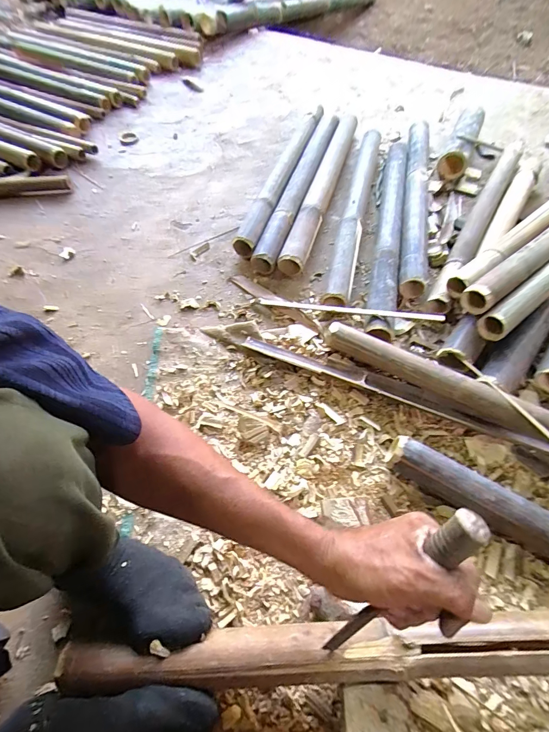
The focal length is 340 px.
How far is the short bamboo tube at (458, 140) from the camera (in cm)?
94.3
